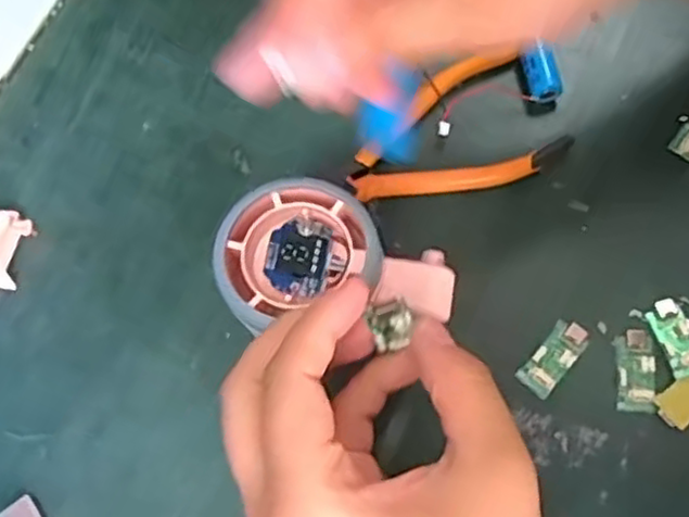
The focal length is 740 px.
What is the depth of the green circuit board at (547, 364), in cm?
29.6
